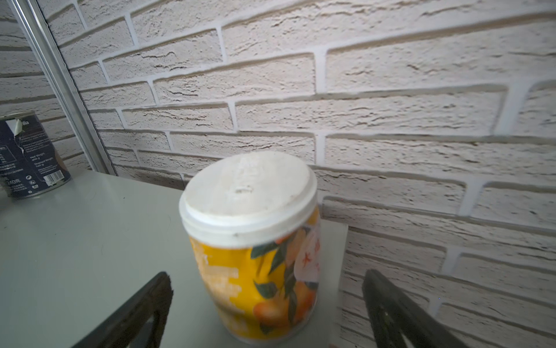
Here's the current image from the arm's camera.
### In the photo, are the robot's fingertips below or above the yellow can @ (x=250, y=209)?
below

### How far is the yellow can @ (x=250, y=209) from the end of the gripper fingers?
4.3 cm

